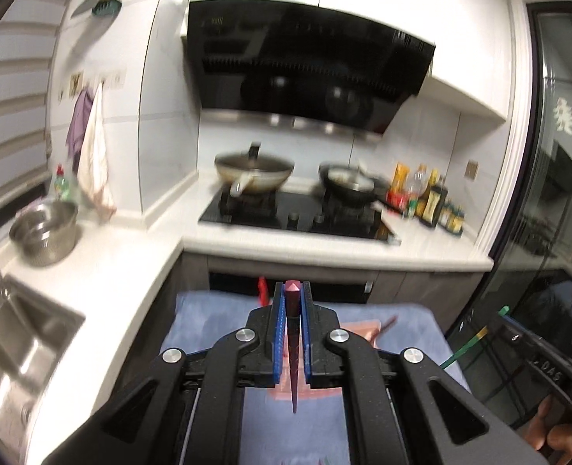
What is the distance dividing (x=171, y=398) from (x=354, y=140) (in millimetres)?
1266

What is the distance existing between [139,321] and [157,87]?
0.671 meters

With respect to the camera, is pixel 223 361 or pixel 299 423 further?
pixel 299 423

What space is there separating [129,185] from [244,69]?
24.70 inches

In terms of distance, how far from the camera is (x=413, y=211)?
1.129m

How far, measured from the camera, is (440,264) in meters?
0.790

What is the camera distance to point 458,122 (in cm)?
106.2

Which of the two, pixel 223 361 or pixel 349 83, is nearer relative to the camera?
pixel 223 361

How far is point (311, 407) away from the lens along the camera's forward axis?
0.359 m

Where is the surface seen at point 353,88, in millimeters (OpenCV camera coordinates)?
(282, -605, 851)

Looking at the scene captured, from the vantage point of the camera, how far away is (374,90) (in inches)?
32.78

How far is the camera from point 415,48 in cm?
57.3

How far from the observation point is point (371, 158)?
118.2 cm

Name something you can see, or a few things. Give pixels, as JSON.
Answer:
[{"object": "dark red chopstick", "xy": [292, 347]}]

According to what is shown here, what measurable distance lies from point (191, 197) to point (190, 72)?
0.547m

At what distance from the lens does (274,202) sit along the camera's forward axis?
98.5 cm

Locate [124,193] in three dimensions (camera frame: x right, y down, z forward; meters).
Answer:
(-0.516, -0.120, 0.632)

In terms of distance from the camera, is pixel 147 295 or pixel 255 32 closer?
pixel 147 295
